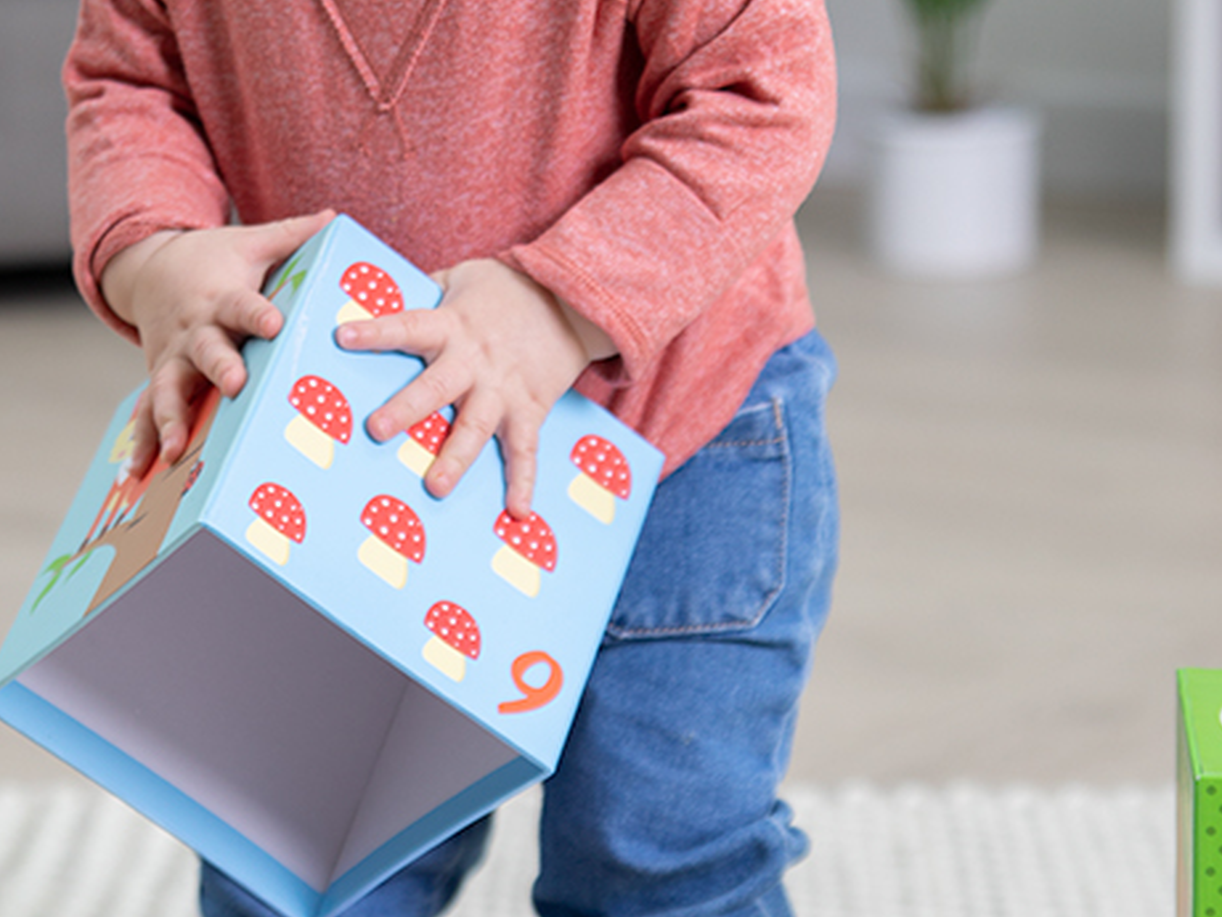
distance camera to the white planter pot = 314cm
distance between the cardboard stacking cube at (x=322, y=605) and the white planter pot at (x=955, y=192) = 211cm
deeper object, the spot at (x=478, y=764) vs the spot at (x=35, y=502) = The spot at (x=35, y=502)
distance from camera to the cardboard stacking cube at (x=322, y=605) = 111cm
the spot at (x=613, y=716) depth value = 127cm
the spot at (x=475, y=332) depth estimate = 119cm
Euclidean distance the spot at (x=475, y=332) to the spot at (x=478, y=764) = 14cm
